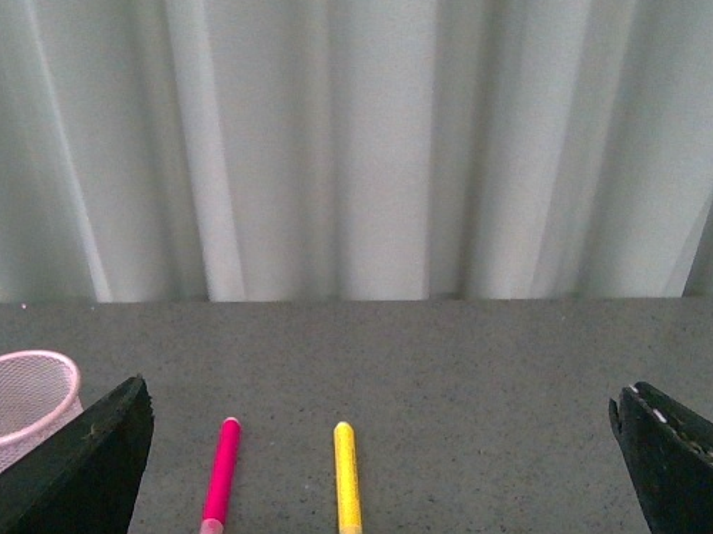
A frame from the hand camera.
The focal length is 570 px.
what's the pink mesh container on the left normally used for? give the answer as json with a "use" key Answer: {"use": "holding small items"}
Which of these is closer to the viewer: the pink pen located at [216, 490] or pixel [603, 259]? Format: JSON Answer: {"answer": "pink pen located at [216, 490]"}
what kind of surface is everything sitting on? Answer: a flat, dark grey speckled surface
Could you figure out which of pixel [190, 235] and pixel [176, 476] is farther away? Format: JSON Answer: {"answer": "pixel [190, 235]"}
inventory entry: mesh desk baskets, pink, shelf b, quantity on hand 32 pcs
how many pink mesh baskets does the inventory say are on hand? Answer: the inventory lists 32 pcs on hand.
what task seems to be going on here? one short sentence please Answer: the gripper seems to be about to pick up the pens, maybe to put them in the pink container.
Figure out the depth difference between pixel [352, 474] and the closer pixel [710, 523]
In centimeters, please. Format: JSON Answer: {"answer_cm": 33.6}
